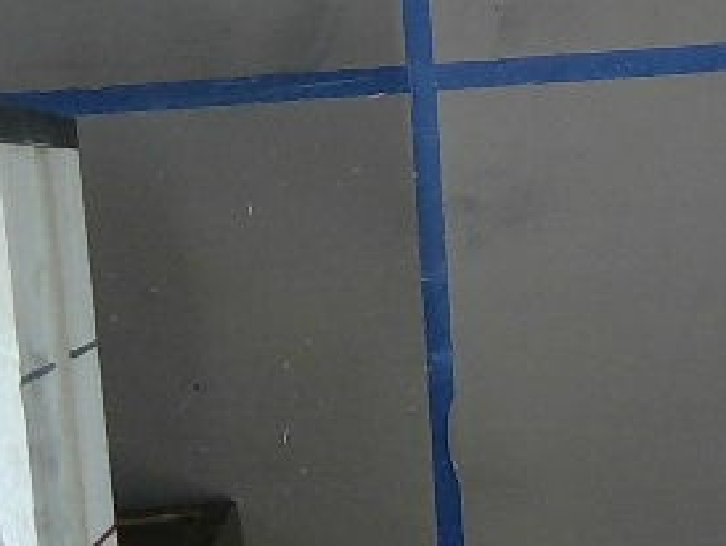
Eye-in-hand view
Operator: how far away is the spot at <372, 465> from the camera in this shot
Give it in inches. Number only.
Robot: 18.5
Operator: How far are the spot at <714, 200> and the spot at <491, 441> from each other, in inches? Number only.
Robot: 4.8
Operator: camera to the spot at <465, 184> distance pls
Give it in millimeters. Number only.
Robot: 451
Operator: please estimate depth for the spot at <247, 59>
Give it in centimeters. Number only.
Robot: 45.1
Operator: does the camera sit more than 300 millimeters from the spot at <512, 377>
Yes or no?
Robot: Yes
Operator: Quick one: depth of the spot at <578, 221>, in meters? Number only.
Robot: 0.450
